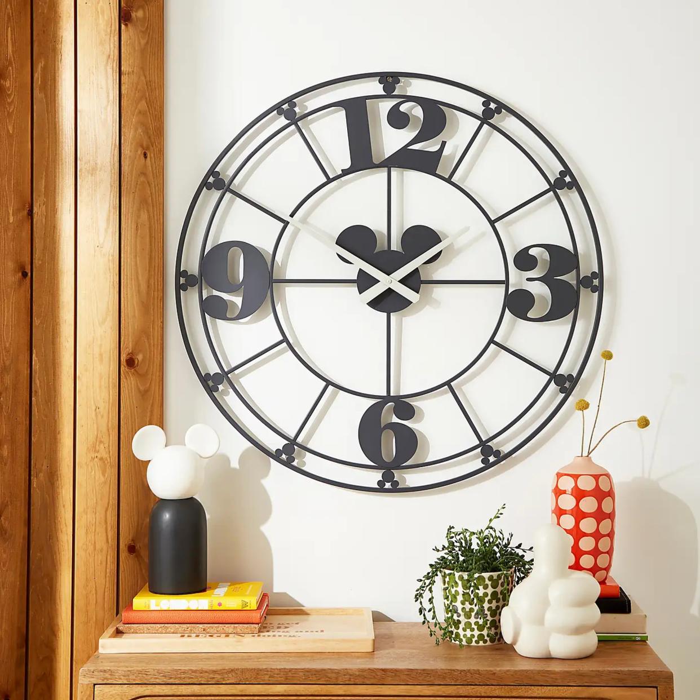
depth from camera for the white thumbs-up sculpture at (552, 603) 1.663m
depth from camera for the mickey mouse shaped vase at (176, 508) 1.771m
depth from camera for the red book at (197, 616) 1.733m
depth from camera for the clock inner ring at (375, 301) 1.891m
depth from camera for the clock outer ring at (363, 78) 1.889m
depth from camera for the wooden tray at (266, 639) 1.712m
